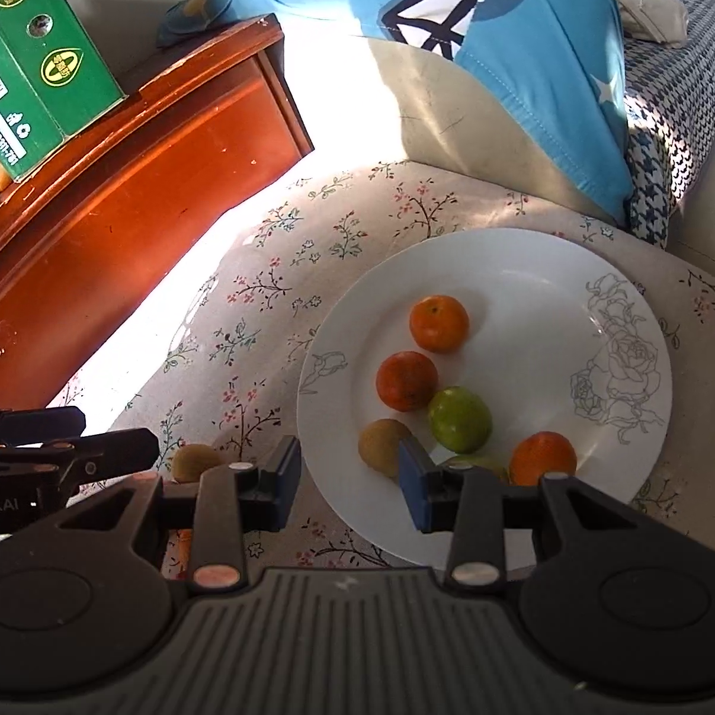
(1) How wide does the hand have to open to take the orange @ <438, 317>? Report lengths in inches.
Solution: 1.3 inches
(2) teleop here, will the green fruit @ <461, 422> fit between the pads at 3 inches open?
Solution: yes
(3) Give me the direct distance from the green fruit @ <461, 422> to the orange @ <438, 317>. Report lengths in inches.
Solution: 2.5 inches
